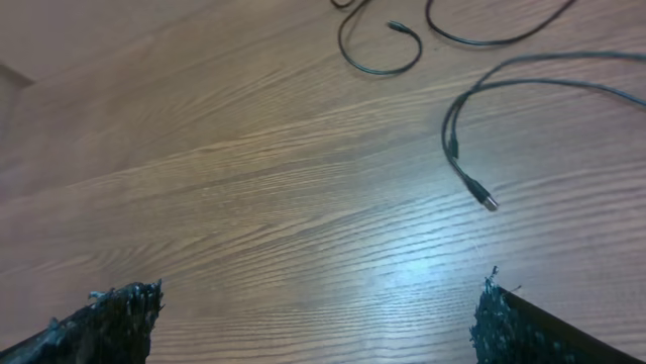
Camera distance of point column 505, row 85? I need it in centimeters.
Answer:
The camera is 42.0 centimeters from point column 505, row 85.
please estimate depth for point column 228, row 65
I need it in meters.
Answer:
Depth: 0.640 meters.
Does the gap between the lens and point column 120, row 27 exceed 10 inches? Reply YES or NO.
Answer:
YES
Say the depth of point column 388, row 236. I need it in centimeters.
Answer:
Somewhere near 40.7 centimeters.
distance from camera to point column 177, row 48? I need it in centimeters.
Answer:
The depth is 72.8 centimeters.
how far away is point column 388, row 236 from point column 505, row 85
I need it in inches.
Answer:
Around 9.7 inches, point to point.
